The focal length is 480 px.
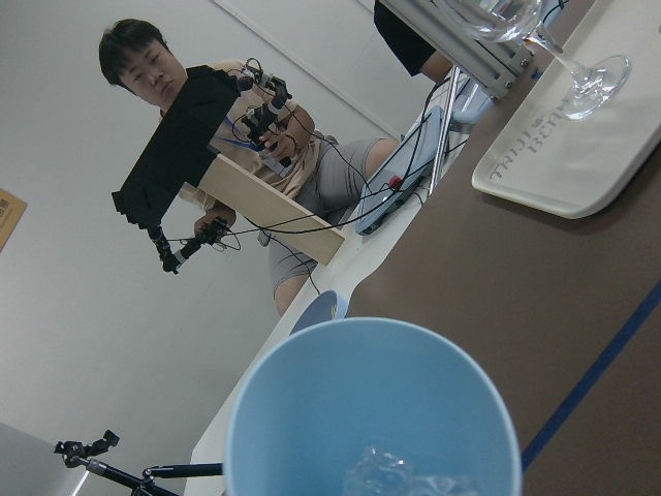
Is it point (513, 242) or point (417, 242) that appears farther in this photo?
point (417, 242)

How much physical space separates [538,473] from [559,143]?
0.999ft

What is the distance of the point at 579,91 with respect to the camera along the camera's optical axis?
1.534 ft

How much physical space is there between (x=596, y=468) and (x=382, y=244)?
76.9 cm

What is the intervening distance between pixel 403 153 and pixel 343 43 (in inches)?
59.78

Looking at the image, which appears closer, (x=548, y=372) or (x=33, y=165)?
(x=548, y=372)

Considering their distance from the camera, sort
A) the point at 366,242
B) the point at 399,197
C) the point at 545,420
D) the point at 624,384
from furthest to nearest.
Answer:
the point at 366,242
the point at 399,197
the point at 545,420
the point at 624,384

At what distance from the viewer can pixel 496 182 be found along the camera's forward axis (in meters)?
0.517

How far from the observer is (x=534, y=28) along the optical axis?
0.424 meters

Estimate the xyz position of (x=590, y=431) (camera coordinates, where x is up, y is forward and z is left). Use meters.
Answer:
(-0.104, 0.275, -0.149)

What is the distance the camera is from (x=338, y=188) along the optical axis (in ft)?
4.990

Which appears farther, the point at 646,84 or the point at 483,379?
the point at 646,84

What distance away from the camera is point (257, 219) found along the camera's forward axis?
48.92 inches

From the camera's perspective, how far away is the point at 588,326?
316mm

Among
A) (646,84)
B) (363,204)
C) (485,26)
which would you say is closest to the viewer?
(646,84)

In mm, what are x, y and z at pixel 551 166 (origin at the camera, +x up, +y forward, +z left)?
(78, 447, -205)

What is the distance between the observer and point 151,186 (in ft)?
3.870

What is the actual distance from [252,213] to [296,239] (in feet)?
0.434

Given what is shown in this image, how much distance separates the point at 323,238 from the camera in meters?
1.265

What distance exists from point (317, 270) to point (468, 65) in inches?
32.26

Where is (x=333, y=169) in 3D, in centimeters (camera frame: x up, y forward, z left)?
(25.8, 153.7, -0.7)

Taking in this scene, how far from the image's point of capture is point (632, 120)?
1.259 feet

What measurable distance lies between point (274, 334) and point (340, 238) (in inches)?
13.61
